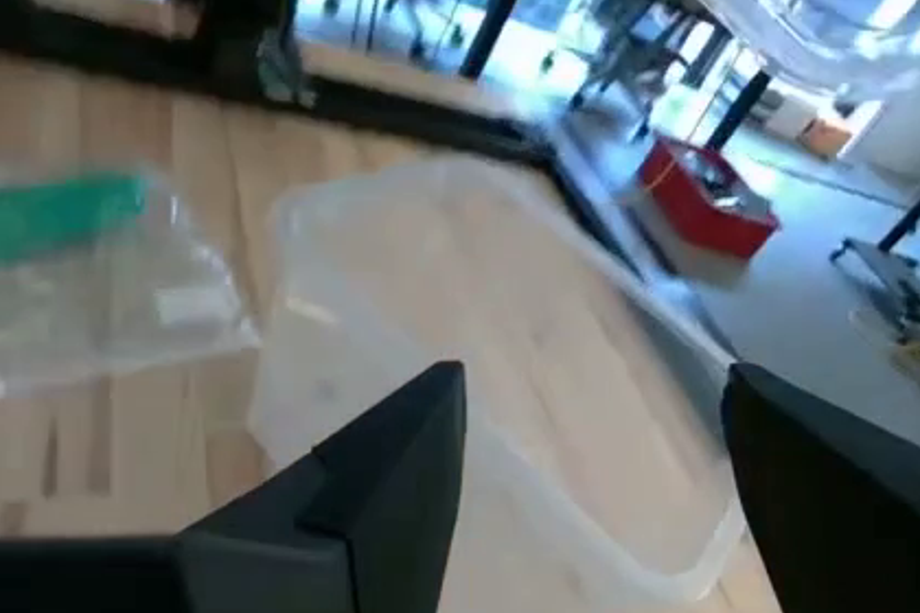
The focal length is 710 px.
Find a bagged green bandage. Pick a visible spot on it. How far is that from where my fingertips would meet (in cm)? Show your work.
Where the fingertips would meet: pixel (602, 392), depth: about 10.9 cm
Bagged green bandage: pixel (3, 224), depth: about 40.5 cm
Ahead = object depth - fingertip depth = 40.5 - 10.9 = 29.6 cm
Right of the fingertips: about -31.6 cm
Down from the fingertips: about -4.5 cm
Total distance = sqrt(ahead^2 + right^2 + down^2) = sqrt(29.6^2 + (-31.6)^2 + (-4.5)^2) = 43.5 cm
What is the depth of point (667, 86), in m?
3.836
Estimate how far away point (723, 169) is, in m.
3.219
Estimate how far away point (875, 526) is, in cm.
6.8
